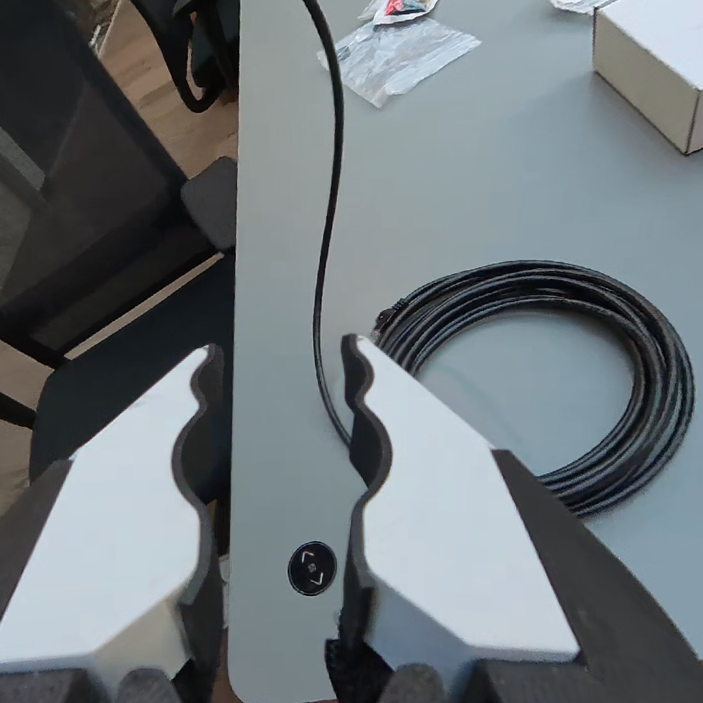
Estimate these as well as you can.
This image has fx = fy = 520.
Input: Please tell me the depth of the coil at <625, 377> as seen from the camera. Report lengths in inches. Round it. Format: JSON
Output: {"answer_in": 14}
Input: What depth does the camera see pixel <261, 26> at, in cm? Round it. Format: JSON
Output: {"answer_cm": 93}
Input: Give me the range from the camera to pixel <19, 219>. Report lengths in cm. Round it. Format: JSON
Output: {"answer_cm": 79}
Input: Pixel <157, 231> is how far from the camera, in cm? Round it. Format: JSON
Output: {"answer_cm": 90}
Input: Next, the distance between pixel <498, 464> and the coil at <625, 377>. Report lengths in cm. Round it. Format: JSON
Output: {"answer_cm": 29}
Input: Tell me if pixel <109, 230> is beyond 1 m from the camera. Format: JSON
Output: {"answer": false}
